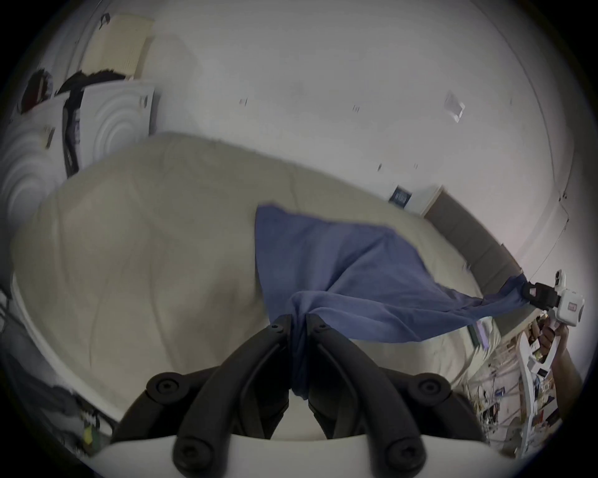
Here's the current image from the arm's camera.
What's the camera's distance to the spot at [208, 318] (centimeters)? 24.4 cm
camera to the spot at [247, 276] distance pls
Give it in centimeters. 33.1 cm
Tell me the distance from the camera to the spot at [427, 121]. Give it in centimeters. 79.4 cm
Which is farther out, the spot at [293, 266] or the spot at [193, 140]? The spot at [193, 140]
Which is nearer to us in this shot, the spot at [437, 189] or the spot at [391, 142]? The spot at [391, 142]
